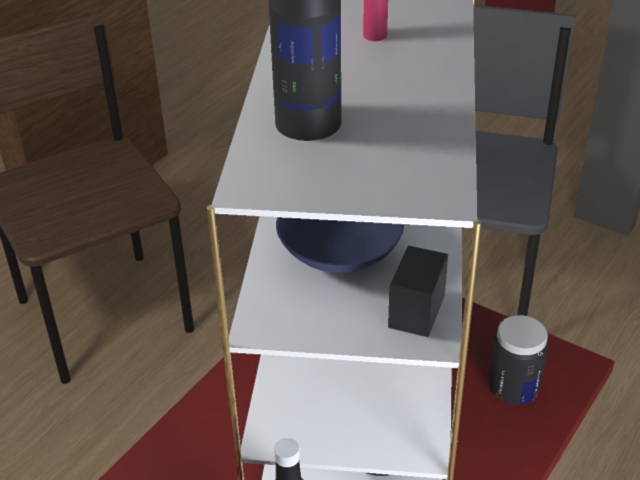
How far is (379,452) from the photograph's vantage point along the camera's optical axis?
1276mm

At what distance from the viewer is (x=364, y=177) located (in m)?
1.049

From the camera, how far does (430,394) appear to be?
1351 mm

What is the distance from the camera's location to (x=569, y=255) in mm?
3137

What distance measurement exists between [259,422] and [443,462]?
9.77 inches

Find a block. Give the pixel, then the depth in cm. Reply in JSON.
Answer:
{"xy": [417, 291], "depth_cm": 111.0}

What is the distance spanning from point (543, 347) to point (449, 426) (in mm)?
305

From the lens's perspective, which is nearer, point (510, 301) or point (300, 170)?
point (300, 170)

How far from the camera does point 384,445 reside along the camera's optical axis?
4.216 ft

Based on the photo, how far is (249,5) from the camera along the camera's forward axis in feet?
14.867

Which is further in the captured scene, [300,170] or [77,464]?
[77,464]

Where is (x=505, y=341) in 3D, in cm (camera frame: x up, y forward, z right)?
(-15.8, 153.9, 28.9)

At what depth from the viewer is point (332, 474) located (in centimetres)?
150.0

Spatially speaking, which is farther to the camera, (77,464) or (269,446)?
(77,464)

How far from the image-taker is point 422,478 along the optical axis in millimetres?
1491

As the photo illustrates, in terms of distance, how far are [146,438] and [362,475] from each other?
35.0cm

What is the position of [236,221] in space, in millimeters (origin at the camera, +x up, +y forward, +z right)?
(62, 3301, -279)

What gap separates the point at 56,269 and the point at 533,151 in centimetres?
151.5
